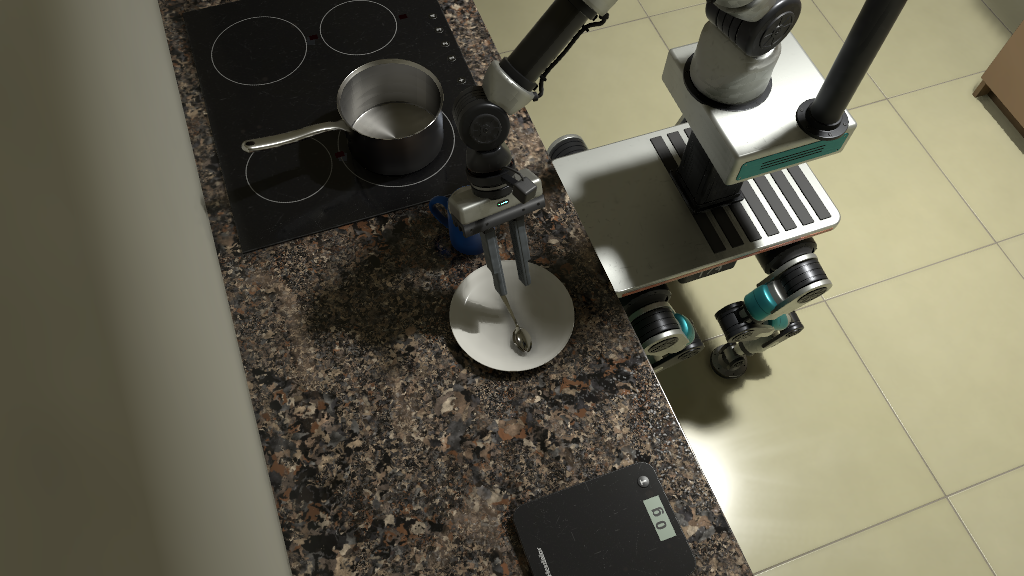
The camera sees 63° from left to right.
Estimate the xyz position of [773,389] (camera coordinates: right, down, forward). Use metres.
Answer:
(0.709, 0.275, 2.252)

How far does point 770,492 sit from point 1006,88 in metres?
1.564

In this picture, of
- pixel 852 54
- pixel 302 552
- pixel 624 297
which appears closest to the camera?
pixel 302 552

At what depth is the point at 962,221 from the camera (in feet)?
8.361

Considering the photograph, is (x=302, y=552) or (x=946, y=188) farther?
(x=946, y=188)

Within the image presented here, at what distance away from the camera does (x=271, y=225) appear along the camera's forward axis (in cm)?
140.4

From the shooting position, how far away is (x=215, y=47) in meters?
1.598

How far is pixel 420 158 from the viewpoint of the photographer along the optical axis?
143.8 centimetres

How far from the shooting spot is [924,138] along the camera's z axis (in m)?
2.703

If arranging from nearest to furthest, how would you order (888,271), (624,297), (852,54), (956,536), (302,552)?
(302,552) < (852,54) < (624,297) < (956,536) < (888,271)

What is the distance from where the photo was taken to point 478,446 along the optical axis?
1.235 meters

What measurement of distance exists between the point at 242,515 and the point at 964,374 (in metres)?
2.066

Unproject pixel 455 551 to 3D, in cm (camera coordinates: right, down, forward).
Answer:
(-7.9, 36.8, 115.9)

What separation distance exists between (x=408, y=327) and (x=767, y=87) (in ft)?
2.481

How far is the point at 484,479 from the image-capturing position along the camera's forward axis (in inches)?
47.66

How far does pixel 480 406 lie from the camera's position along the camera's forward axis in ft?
4.152

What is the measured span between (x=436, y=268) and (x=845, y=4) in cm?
231.6

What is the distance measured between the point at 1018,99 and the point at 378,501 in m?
2.449

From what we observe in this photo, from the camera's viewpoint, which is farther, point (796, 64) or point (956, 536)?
point (956, 536)

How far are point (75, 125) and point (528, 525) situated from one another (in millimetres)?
762

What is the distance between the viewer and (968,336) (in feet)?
7.717

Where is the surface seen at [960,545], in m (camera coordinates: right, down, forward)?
(1.115, 0.640, 2.065)
